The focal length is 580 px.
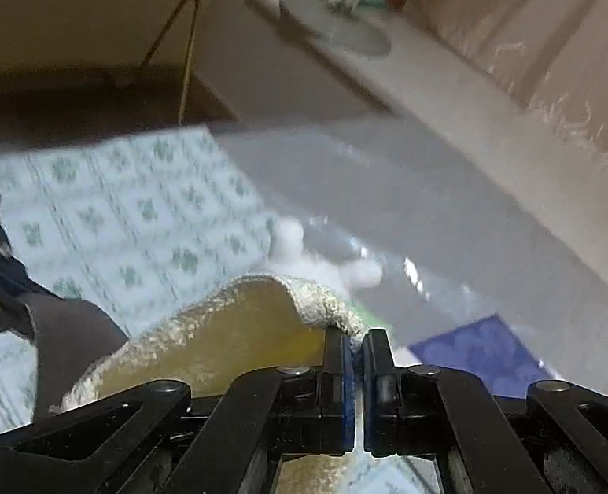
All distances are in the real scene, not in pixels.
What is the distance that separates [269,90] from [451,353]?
49.06 inches

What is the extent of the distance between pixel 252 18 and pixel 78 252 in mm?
1318

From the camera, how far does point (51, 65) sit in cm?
160.4

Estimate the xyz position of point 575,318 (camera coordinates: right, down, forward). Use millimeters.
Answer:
(504, 140, 1018)

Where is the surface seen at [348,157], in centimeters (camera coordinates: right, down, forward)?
(8.5, -17.0, 111.3)

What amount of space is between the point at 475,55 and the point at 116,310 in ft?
6.170

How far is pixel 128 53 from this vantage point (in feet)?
5.762

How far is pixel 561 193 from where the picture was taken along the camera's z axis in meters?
1.535

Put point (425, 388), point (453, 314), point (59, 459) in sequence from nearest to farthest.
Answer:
point (59, 459) < point (425, 388) < point (453, 314)

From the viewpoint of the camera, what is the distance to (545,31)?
73.93 inches

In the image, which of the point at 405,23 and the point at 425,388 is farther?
the point at 405,23

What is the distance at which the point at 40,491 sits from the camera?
60mm

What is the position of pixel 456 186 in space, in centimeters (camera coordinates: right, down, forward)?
(32.6, -12.9, 122.9)

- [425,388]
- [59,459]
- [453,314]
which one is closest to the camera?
[59,459]

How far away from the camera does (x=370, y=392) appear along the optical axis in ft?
0.326

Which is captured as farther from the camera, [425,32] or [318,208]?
[425,32]

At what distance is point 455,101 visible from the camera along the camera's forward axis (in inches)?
68.81

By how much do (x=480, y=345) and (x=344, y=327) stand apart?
681 mm

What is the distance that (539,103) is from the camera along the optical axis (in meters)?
1.946

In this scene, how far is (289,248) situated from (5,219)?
0.347 m

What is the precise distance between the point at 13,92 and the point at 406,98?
1195 mm

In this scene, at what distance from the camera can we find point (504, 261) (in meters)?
1.068

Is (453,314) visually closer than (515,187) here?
Yes
